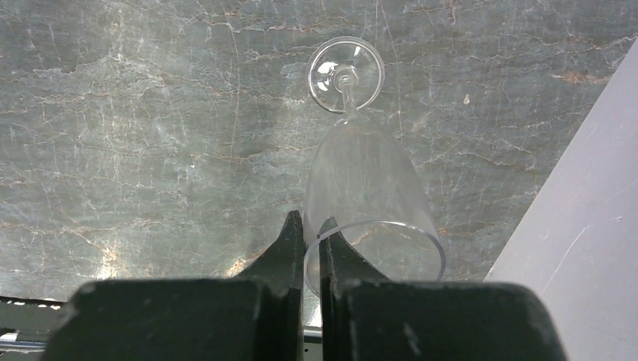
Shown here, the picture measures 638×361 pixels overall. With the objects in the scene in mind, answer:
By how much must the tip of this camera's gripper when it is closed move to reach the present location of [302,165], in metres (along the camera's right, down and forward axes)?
(-0.014, -0.033, 0.179)

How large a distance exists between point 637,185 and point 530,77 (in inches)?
6.26

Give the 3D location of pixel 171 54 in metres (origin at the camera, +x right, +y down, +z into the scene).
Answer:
(-0.121, -0.105, 0.267)

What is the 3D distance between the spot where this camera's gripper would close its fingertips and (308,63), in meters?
0.18

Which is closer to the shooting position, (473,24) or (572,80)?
(473,24)

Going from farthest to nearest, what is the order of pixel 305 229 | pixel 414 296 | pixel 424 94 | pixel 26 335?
pixel 26 335 → pixel 424 94 → pixel 305 229 → pixel 414 296

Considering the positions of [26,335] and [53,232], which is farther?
[26,335]

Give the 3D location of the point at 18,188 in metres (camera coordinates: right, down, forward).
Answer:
(-0.273, 0.006, 0.294)

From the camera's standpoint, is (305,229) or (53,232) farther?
(53,232)

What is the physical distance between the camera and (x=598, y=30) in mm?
315

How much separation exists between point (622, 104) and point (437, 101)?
8.47 inches

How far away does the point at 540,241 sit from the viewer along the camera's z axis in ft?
1.35

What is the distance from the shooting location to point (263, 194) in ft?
1.10

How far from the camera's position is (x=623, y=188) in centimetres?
34.4

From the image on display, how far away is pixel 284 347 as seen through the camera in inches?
2.22

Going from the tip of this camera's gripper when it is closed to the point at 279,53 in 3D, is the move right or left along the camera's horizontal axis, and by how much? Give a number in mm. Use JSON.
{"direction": "left", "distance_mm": 31}

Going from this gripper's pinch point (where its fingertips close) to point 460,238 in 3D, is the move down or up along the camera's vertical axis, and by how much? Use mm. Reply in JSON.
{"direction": "down", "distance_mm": 55}

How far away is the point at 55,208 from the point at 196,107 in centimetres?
17.1

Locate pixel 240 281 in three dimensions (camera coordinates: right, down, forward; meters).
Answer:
(-0.008, 0.011, 0.035)

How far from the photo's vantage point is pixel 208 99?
286 millimetres

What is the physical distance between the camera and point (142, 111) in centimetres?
28.2

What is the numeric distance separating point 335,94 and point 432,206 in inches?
6.91

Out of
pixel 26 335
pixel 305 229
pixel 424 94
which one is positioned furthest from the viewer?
pixel 26 335

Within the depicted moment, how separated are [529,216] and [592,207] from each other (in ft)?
0.21

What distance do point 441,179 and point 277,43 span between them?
224 millimetres

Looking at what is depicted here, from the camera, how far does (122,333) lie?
0.03 meters

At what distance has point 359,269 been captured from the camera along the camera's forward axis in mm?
83
